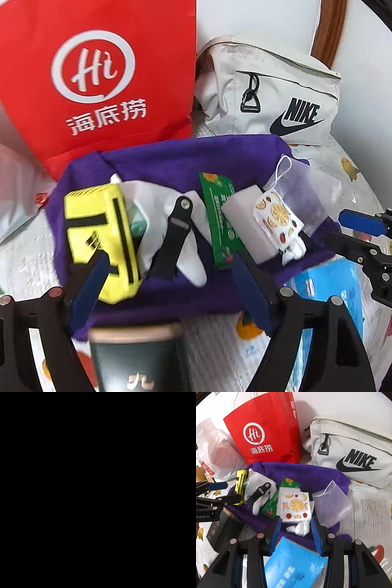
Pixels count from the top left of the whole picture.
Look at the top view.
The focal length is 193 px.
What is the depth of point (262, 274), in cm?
8.3
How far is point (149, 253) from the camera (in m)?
0.174
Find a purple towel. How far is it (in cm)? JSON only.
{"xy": [174, 159], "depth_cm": 26.8}
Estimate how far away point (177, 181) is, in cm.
26.1
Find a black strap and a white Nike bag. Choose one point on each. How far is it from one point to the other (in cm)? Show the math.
Black strap: pixel (174, 241), depth: about 18.9 cm
White Nike bag: pixel (277, 93), depth: about 23.3 cm
Difference across the image: about 26.5 cm
Depth difference = 23.3 - 18.9 = 4.4 cm
Distance = sqrt(difference across the image^2 + depth difference^2) = sqrt(26.5^2 + 4.4^2) = 26.9 cm
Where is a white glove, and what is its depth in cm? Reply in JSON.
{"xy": [190, 256], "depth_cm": 18.6}
